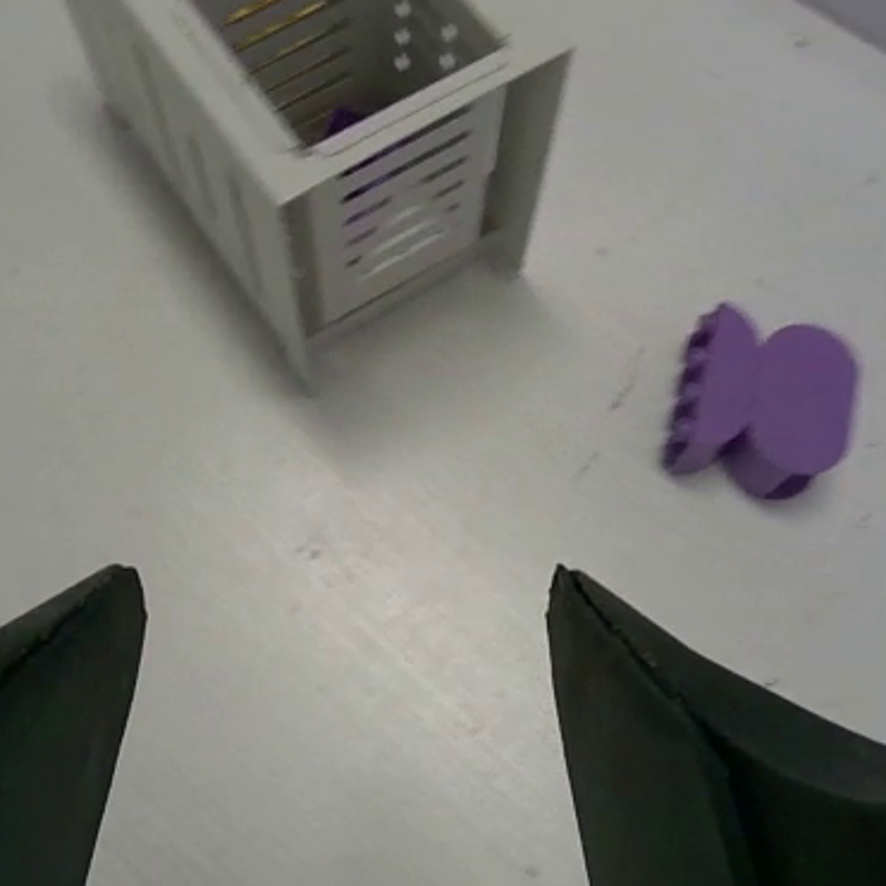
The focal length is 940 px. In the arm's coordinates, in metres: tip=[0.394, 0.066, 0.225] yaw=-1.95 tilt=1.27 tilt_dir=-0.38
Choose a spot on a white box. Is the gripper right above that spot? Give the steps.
White box: at (337, 91)
Going straight down, the gripper lands at: (367, 744)
Offset right in the image ≈ -0.014 m
Offset up in the image ≈ 0.248 m
Image right, in the arm's axes = (cos(yaw), sin(yaw)) = (cos(-1.95), sin(-1.95)) = (-0.370, -0.929)
Image up, in the arm's axes = (-sin(yaw), cos(yaw)) = (0.929, -0.370)
Move = offset right × image right + offset up × image up = -0.014 × (-0.370, -0.929) + 0.248 × (0.929, -0.370) = (0.236, -0.079) m
Goal = tip + move = (0.394, 0.066) + (0.236, -0.079) = (0.630, -0.013) m
Distance to move = √(0.236² + (-0.079)²) = 0.249 m
Lined up (within 0.02 m)? 0.249 ≥ 0.02, so no
